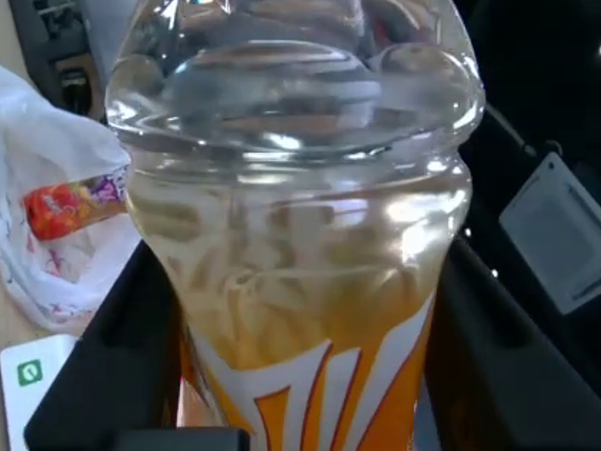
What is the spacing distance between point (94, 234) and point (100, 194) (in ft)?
0.350

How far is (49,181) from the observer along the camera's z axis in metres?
0.609

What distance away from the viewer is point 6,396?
33.6 cm

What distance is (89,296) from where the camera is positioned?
0.497 meters

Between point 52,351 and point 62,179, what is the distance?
351 millimetres

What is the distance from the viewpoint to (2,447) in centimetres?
32.2

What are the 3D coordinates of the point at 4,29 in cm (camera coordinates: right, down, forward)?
(-50.6, -33.8, 75.5)

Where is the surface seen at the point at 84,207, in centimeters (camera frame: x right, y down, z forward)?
(-26.3, -2.2, 54.8)

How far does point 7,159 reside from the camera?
0.515 metres

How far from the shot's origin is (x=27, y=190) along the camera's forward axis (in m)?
0.556

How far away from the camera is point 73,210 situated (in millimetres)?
545

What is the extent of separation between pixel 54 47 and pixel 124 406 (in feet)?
3.238

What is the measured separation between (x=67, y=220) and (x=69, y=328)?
0.139 meters

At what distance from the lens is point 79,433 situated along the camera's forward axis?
0.063m
